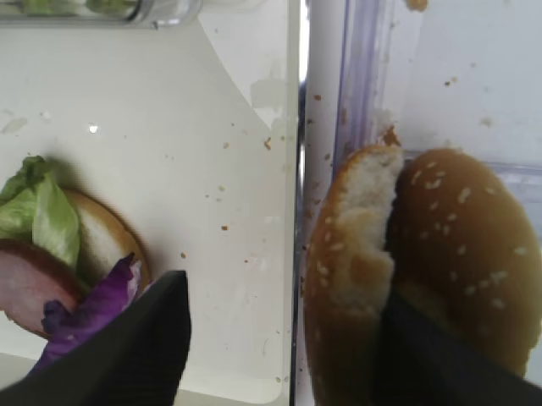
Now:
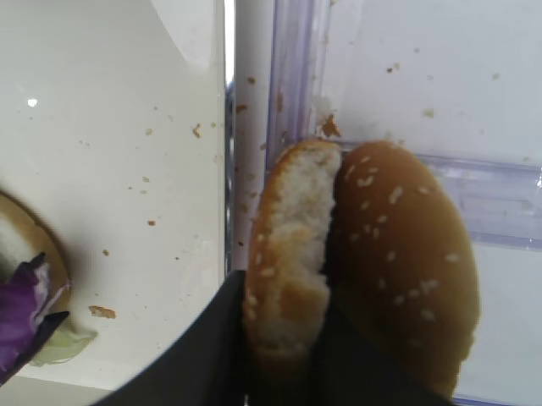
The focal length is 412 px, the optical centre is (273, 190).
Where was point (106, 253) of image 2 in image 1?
[183, 255]
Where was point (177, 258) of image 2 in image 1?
[246, 261]
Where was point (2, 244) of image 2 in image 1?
[97, 245]
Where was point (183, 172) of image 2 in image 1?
[254, 181]
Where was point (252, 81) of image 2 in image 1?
[318, 98]
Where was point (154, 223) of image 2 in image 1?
[227, 228]
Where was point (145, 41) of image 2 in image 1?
[226, 66]
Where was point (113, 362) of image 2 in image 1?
hidden
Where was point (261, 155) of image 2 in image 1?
[325, 164]
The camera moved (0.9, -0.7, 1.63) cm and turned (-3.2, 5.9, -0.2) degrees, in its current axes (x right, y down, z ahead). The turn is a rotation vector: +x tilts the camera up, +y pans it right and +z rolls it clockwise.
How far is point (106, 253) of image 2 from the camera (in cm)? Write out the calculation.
Match in image 1: (183, 255)
Lens distortion: small
With the camera's turn undone = (183, 255) rotated by (3.2, -5.9, 0.2) degrees = (138, 233)
Shift in x = 138 - 106 = 32 px
Pixels from centre = 138 - 273 = -135 px
Depth = (focal length × move right - pixels from centre × move ahead) / shift = (412 × 0.9 - (-135) × 1.63) / 32 = (370.8 - (-220.05)) / 32 = 590.85 / 32 = 18.5 cm
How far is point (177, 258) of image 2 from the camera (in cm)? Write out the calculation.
Match in image 1: (246, 261)
Lens distortion: small
With the camera's turn undone = (246, 261) rotated by (3.2, -5.9, 0.2) degrees = (203, 238)
Shift in x = 203 - 177 = 26 px
Pixels from centre = 203 - 273 = -70 px
Depth = (focal length × move right - pixels from centre × move ahead) / shift = (412 × 0.9 - (-70) × 1.63) / 26 = (370.8 - (-114.1)) / 26 = 484.9 / 26 = 18.6 cm
